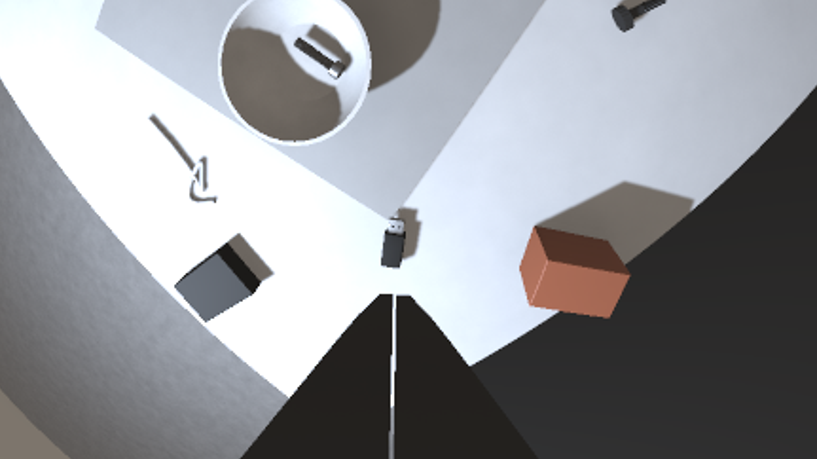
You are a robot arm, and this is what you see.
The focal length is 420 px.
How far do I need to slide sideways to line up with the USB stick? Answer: Left 2mm
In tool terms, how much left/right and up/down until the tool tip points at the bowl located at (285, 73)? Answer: Left 84mm; up 102mm
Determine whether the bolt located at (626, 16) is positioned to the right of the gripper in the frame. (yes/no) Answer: Yes
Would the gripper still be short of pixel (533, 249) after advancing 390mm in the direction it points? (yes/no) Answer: No
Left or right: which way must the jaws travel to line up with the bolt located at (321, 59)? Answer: Left
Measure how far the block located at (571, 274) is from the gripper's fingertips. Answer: 186mm
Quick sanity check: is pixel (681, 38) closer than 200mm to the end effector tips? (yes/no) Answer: No
